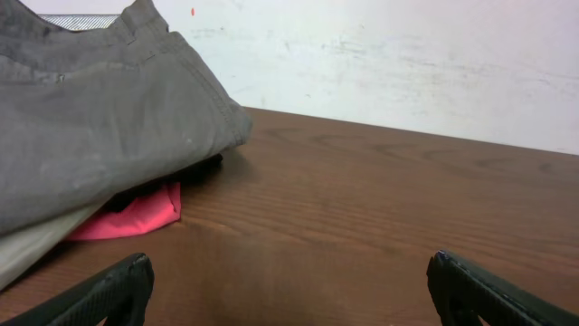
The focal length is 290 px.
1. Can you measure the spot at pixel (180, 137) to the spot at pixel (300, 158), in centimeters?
23
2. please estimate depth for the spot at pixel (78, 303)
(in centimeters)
6
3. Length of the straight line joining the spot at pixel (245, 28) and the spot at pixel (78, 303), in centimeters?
55
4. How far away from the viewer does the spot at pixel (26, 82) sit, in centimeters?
24
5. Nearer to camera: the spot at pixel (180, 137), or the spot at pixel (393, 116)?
spot at pixel (180, 137)
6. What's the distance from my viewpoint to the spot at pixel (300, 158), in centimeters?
47
